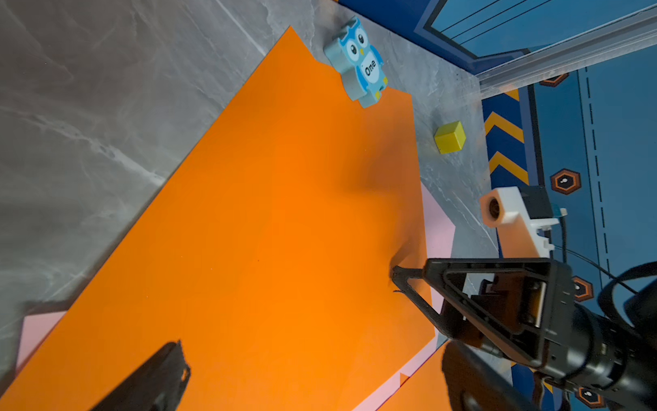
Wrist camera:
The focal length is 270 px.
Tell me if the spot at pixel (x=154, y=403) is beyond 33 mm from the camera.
yep

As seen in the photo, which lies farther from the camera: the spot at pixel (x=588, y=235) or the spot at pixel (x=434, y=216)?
spot at pixel (x=588, y=235)

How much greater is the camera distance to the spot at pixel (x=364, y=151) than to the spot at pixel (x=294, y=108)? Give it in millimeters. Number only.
63

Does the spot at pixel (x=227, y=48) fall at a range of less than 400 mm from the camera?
yep

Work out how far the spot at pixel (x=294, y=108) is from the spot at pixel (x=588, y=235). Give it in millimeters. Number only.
618

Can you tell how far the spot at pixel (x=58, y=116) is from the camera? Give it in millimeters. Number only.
122

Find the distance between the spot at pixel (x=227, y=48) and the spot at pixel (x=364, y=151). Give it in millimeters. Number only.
156

